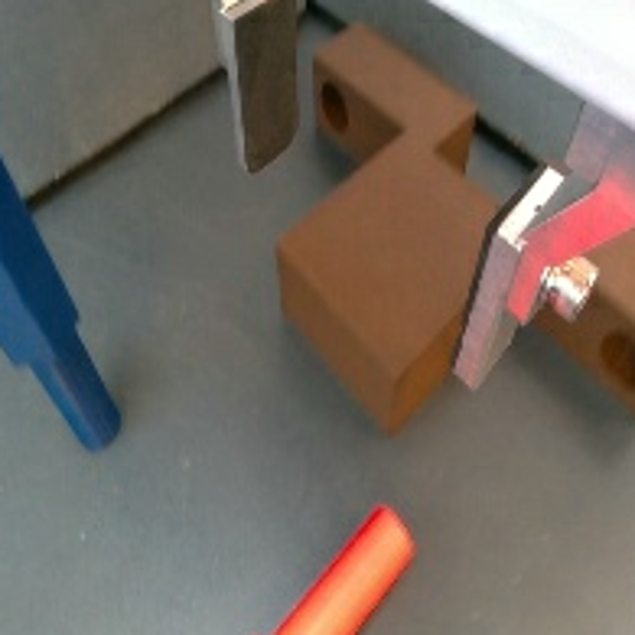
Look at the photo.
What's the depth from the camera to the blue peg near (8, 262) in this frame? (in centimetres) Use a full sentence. From the viewpoint of this photo, the blue peg near (8, 262) is 12.0 centimetres away.
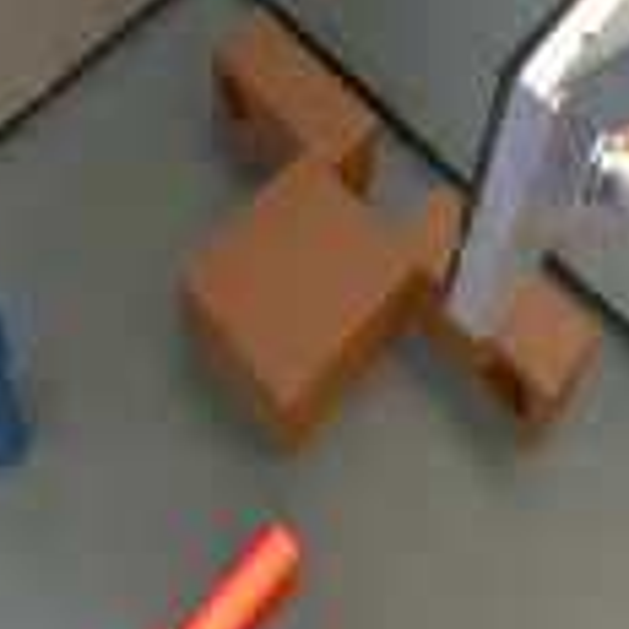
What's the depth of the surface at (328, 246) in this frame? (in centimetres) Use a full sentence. From the viewpoint of this photo, the surface at (328, 246) is 32.4 centimetres away.
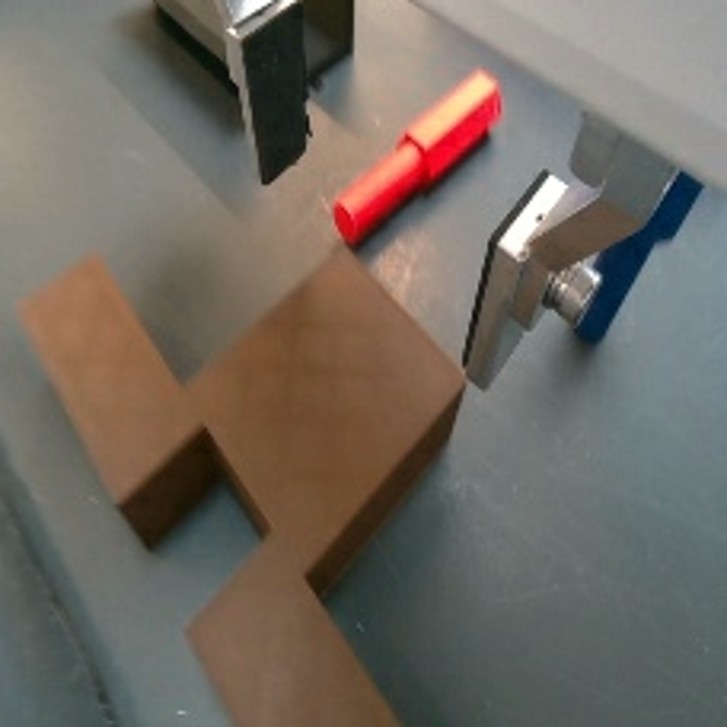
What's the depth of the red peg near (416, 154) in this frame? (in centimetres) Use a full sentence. From the viewpoint of this photo, the red peg near (416, 154) is 22.8 centimetres away.
